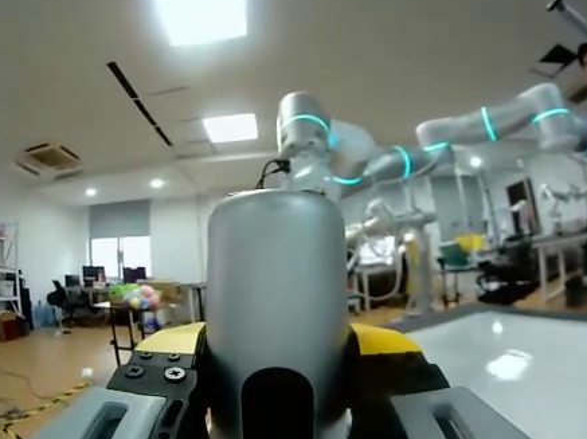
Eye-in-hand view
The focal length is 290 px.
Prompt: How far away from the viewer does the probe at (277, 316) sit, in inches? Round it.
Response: about 3 inches

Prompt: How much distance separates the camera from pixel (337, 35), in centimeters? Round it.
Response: about 195 centimeters

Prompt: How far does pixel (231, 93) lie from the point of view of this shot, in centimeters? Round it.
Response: about 256 centimeters

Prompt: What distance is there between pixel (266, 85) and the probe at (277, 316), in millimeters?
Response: about 2804 millimeters

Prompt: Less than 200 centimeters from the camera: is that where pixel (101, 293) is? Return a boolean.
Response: false

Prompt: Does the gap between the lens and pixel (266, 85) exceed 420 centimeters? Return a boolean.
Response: false

